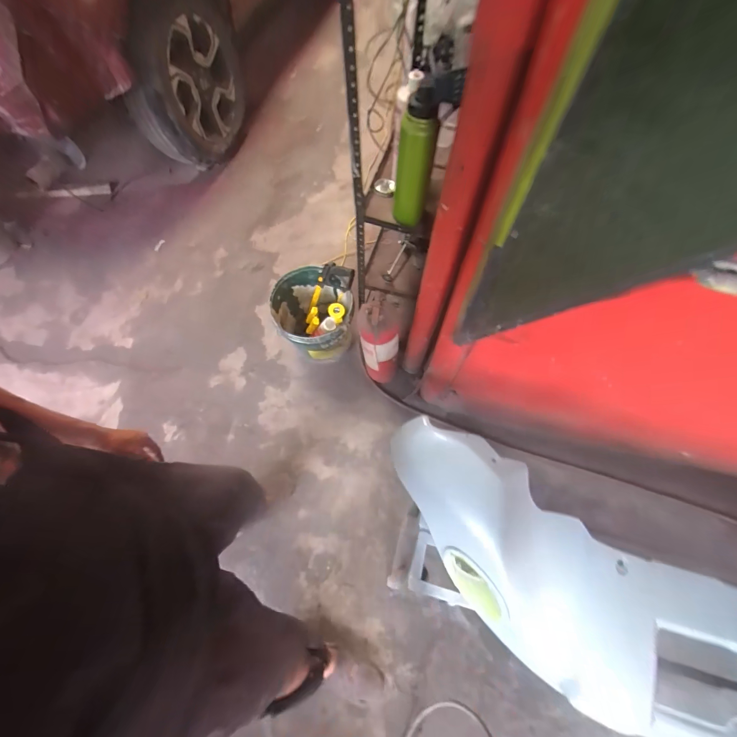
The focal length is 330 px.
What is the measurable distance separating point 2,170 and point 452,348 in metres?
1.968

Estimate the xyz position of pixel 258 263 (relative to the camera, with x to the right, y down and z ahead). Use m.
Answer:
(-0.519, -0.495, 1.570)

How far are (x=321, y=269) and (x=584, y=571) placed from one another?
1130 millimetres

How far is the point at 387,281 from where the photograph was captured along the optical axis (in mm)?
1132

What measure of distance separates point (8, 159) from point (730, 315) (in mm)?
2369

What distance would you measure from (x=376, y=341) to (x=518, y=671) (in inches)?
43.01

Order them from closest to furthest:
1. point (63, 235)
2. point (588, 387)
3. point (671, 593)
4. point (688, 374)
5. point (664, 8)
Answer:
point (664, 8), point (671, 593), point (688, 374), point (588, 387), point (63, 235)

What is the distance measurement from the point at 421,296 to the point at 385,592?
0.975 meters

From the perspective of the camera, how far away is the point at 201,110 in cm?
164.3

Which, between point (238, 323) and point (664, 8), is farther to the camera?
point (238, 323)

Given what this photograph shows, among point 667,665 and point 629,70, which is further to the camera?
point 667,665

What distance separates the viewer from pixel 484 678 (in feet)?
3.318

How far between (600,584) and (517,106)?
855 millimetres

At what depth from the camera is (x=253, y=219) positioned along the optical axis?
1.741 m

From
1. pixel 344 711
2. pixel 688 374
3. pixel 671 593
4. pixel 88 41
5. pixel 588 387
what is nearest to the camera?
pixel 671 593

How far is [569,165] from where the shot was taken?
0.409 meters

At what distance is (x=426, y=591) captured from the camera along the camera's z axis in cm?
81.0

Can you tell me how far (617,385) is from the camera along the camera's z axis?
0.874 metres

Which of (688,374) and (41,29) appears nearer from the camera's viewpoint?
(688,374)

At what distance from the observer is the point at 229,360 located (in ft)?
4.864

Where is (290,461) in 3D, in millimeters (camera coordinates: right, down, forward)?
(-302, 362, 1291)

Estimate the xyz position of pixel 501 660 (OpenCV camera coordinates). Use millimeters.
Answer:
(408, 898, 1024)

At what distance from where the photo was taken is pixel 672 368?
0.755m
